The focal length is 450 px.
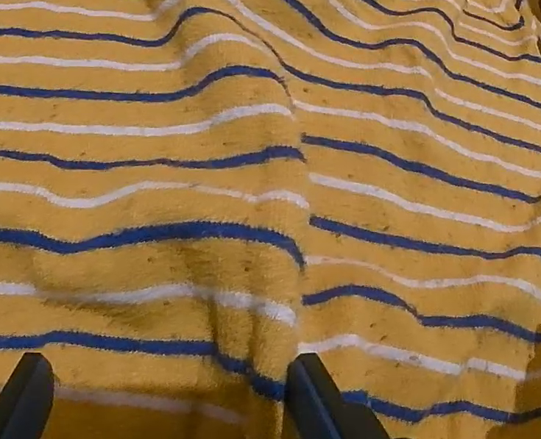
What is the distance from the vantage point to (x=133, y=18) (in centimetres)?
21.4

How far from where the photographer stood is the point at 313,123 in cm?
20.9

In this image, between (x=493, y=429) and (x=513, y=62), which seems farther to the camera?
(x=513, y=62)

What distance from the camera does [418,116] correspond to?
0.22m

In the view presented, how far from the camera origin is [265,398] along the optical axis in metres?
0.12

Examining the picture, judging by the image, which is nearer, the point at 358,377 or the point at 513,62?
the point at 358,377

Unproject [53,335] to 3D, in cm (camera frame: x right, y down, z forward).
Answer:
(-7.3, 4.0, 13.7)

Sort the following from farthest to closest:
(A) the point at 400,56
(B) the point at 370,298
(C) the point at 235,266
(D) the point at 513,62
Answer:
(D) the point at 513,62, (A) the point at 400,56, (B) the point at 370,298, (C) the point at 235,266

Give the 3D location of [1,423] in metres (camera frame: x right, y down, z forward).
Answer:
(-0.052, 0.041, 0.072)

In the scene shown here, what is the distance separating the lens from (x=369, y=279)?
0.551 ft

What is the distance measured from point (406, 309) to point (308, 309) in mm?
40

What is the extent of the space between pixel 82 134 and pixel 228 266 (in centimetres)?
9.3

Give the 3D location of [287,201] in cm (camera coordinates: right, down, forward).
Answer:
(0.6, -0.6, 14.6)

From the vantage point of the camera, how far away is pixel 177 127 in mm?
178

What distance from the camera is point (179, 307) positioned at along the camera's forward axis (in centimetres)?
14.2

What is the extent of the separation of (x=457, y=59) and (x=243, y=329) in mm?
237

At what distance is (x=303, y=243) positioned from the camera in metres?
0.14

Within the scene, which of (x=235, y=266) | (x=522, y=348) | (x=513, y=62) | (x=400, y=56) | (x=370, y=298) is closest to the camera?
(x=235, y=266)

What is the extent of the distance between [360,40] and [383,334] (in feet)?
0.56

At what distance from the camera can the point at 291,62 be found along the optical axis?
0.22 m

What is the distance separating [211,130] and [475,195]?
13.8cm

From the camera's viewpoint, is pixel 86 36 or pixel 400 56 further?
pixel 400 56

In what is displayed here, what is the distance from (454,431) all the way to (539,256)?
0.315ft
